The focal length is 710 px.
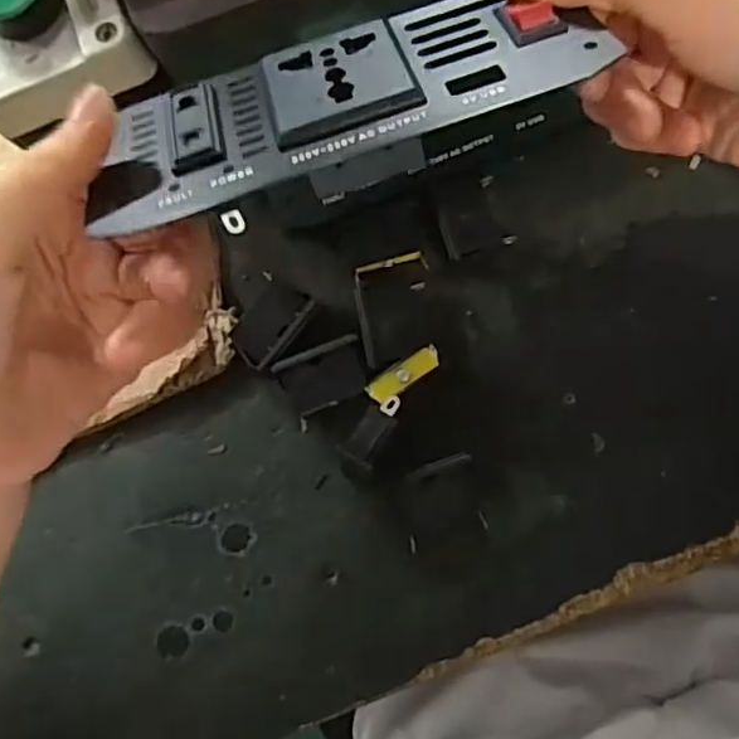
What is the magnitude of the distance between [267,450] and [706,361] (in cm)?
18.0

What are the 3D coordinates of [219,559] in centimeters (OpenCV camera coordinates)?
(-5.6, 7.5, 28.6)

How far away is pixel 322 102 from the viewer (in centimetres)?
19.0

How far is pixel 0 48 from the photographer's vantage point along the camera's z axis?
0.28 m

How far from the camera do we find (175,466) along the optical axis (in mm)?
297

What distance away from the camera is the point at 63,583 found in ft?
0.96

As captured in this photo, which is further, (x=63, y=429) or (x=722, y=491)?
(x=722, y=491)

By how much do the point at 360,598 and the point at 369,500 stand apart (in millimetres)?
37

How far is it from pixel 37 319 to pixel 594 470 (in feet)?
0.65

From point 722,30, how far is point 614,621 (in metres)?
0.28

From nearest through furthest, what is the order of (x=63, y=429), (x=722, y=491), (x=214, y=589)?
(x=63, y=429) → (x=722, y=491) → (x=214, y=589)

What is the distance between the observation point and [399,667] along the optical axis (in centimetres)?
26.5

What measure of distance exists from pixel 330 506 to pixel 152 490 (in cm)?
7.3

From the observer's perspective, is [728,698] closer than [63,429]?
No

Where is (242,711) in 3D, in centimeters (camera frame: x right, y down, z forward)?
(-4.5, 12.9, 27.3)

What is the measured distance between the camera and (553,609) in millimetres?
259

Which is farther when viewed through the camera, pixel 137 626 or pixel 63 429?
pixel 137 626

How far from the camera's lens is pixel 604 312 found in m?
0.28

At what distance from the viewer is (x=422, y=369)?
26.4cm

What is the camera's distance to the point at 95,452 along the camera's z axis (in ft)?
0.99

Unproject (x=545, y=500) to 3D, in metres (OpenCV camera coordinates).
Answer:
(0.070, 0.051, 0.266)

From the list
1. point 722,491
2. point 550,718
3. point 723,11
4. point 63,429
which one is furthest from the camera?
point 550,718

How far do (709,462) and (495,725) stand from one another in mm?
185
